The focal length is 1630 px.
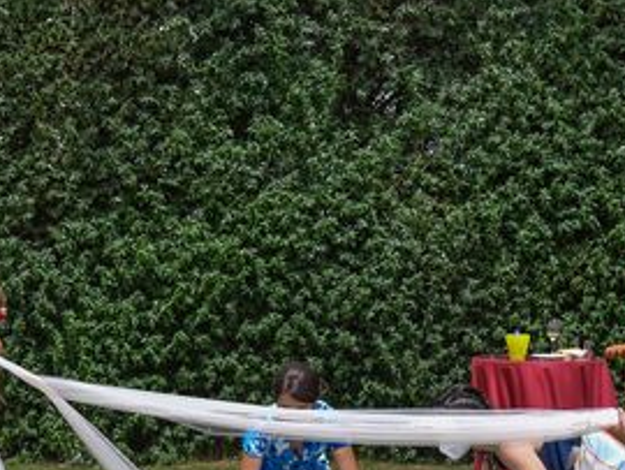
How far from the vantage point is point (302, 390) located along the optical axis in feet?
23.0

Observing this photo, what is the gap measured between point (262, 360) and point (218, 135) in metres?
1.85

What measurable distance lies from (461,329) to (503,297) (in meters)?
0.42

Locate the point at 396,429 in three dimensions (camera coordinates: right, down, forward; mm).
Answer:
(329, 759, 6357)

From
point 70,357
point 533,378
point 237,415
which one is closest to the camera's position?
point 237,415

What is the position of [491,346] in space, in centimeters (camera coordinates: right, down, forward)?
(144, 89, 1312)

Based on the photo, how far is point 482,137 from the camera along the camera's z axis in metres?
13.2

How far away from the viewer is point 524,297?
1313 centimetres

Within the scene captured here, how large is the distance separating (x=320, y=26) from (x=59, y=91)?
86.4 inches

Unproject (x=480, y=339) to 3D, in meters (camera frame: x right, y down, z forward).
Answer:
(1.35, 0.84, 13.10)

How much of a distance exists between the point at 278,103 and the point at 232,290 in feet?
5.19

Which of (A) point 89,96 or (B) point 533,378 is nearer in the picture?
(B) point 533,378

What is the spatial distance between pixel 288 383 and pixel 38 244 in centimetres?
675

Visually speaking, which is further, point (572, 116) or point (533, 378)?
point (572, 116)

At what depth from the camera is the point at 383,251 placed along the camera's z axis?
43.0ft

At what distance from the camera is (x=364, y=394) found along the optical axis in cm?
1309

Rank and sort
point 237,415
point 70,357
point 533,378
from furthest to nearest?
point 70,357 → point 533,378 → point 237,415

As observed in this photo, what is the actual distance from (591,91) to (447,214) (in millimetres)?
1527

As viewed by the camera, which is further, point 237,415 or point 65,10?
point 65,10

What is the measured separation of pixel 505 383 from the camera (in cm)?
1046

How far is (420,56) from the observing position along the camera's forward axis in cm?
1354

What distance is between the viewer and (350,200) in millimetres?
13182

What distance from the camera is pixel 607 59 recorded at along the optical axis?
43.4 ft
